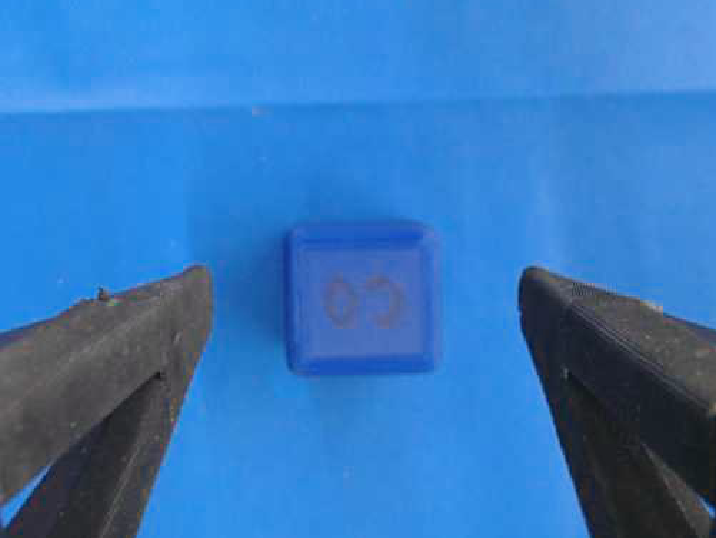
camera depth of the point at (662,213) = 286mm
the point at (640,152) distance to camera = 284mm
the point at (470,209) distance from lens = 283mm
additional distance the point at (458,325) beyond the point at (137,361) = 155mm
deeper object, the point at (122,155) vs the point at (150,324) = the point at (122,155)
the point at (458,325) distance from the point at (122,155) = 116mm
